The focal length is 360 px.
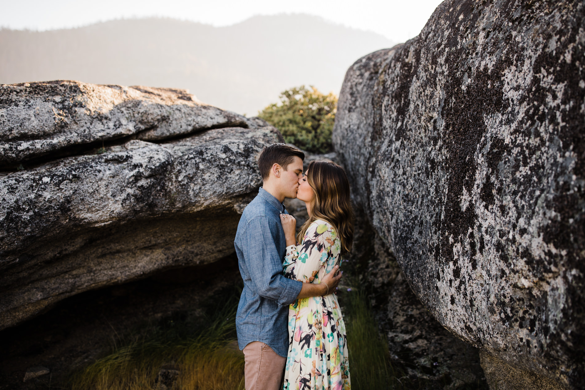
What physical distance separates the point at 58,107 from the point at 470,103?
3884 mm

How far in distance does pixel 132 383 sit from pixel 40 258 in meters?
1.73

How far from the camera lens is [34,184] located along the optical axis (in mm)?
3382

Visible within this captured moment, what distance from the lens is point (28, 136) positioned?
358cm

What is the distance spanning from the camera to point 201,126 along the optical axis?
4.67 m

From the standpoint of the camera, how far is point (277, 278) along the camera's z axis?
8.24 feet

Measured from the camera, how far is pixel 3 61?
48418 mm

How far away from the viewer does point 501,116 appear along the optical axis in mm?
2100

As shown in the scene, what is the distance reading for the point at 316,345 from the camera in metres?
2.59

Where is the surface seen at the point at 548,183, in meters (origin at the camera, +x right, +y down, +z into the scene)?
(1.24, -0.05, 1.70)

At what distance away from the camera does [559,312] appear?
1.63 m

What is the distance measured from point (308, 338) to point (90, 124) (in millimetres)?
3170

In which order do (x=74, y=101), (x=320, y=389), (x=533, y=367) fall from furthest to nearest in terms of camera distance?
(x=74, y=101)
(x=320, y=389)
(x=533, y=367)

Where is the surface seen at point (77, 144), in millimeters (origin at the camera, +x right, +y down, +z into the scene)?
(-2271, -531, 3799)

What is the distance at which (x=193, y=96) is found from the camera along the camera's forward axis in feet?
17.4

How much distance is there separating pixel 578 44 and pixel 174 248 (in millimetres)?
4194

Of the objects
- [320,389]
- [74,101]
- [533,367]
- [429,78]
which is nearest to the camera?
[533,367]

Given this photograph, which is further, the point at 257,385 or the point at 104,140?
the point at 104,140

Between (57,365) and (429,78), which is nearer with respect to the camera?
(429,78)

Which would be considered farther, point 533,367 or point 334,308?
point 334,308

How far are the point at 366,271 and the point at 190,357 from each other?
2547 millimetres

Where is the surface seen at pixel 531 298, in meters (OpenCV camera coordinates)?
(1.23, 0.53, 1.81)

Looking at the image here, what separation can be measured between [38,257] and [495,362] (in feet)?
14.5
